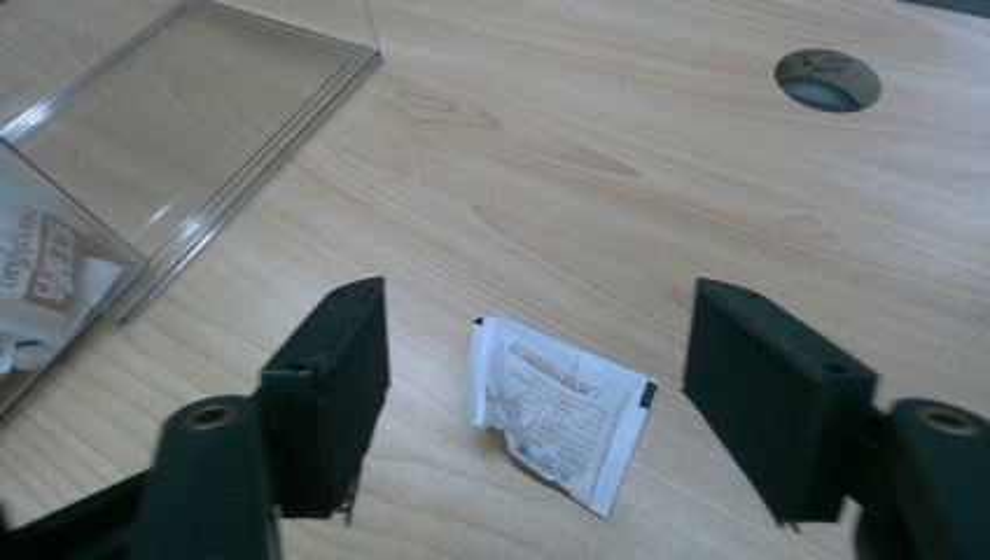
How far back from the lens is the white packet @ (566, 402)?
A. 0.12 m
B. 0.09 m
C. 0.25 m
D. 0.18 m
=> D
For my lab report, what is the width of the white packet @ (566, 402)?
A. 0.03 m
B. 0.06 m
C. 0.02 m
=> B
